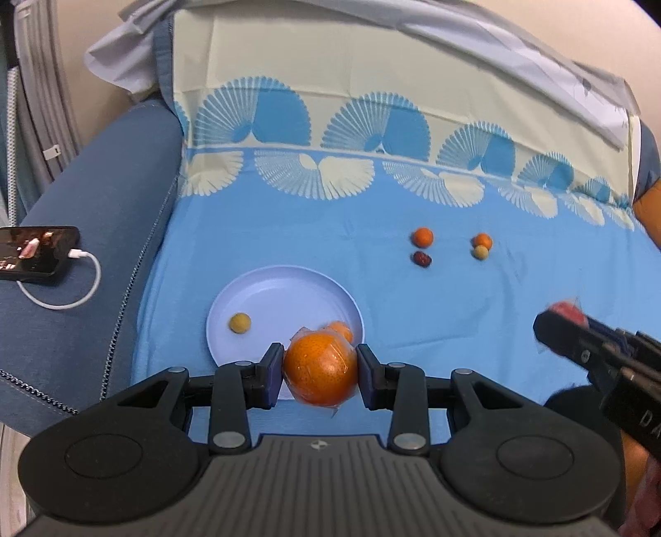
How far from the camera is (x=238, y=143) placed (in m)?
0.62

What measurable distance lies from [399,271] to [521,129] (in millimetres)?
621

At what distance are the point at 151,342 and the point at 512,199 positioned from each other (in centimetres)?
85.4

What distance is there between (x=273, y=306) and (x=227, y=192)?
0.30 metres

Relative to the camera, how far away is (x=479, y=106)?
0.62 metres

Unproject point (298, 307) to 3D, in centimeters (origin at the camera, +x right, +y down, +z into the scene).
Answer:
(-3.2, 4.4, 41.8)

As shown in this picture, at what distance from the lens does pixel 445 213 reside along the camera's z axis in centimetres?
61.0

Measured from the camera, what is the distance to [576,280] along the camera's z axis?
0.52 meters

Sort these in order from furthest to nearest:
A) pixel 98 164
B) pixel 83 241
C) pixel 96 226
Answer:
pixel 98 164 > pixel 96 226 > pixel 83 241

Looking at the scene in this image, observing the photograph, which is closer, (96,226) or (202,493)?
(202,493)

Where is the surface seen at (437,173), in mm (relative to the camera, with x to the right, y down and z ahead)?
(294, -259, 710)

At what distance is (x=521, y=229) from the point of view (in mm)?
608

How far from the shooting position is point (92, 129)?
71.1 centimetres

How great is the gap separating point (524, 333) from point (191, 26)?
87.8 centimetres

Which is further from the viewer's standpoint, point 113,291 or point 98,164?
point 98,164

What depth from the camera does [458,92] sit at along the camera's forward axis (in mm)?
604

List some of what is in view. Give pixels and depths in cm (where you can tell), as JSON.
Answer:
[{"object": "small yellowish fruit", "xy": [241, 322], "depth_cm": 37.8}, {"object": "plastic-wrapped orange", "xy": [321, 374], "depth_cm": 12.2}, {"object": "blue patterned sheet", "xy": [455, 289], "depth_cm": 47.5}, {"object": "dark red fruit", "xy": [422, 258], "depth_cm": 49.8}, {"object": "pale blue plate", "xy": [284, 289], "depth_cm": 43.4}, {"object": "phone", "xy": [35, 254]}]

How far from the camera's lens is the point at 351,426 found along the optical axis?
12.63 inches
